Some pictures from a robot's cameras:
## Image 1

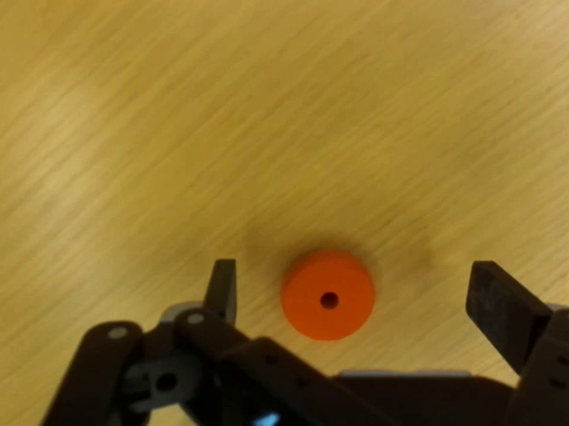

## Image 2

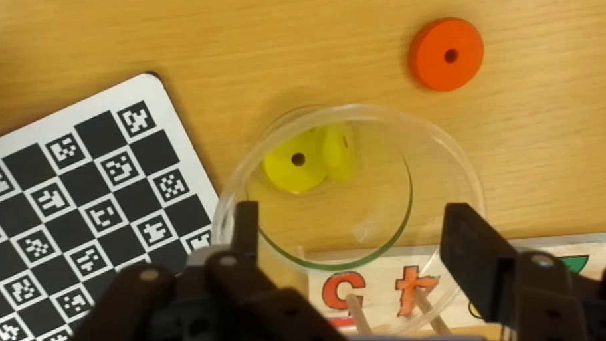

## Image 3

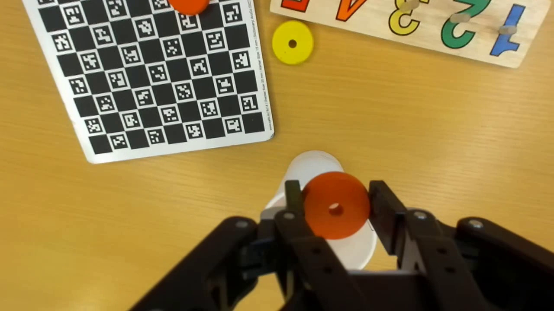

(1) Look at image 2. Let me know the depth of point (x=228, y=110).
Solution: Roughly 10.2 in.
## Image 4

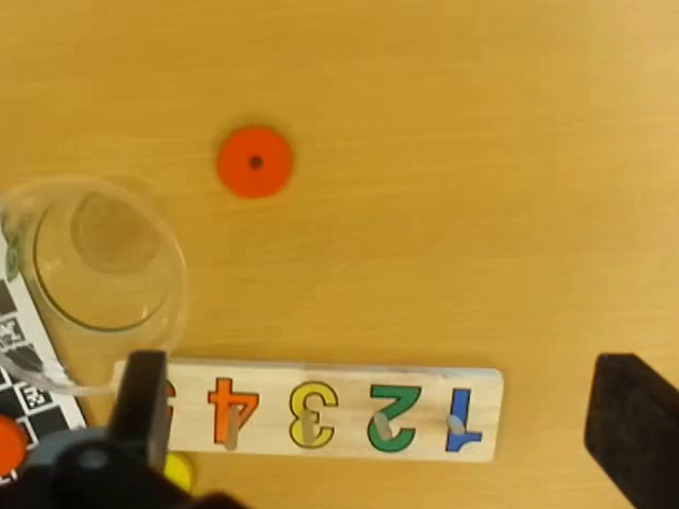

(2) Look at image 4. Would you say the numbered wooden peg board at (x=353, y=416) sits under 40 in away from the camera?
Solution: yes
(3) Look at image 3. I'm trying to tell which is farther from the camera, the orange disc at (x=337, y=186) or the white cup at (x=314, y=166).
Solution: Probably the white cup.
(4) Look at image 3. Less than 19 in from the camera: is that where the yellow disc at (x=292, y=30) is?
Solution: yes
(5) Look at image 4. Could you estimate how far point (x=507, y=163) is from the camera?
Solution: Approximately 17.0 in.
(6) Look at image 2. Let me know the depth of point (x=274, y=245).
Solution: Roughly 11.3 in.
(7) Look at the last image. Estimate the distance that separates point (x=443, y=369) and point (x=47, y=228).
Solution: Estimated: 9.2 in.
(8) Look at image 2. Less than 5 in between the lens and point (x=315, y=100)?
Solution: no
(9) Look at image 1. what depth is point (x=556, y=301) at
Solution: Point (x=556, y=301) sits about 7.3 in away.
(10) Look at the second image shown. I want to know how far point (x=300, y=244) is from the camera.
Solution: 11.5 in.
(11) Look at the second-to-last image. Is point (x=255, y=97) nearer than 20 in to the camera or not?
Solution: yes
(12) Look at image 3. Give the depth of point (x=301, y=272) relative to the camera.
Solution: Approximately 3.5 in.
